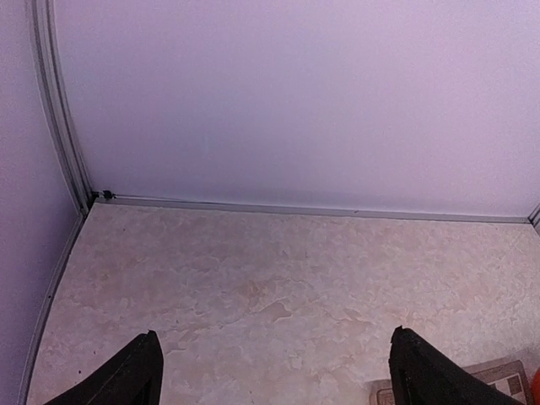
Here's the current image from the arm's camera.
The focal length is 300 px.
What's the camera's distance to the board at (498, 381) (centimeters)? ~29.8 centimeters.
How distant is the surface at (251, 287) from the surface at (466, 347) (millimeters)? ~362 millimeters.
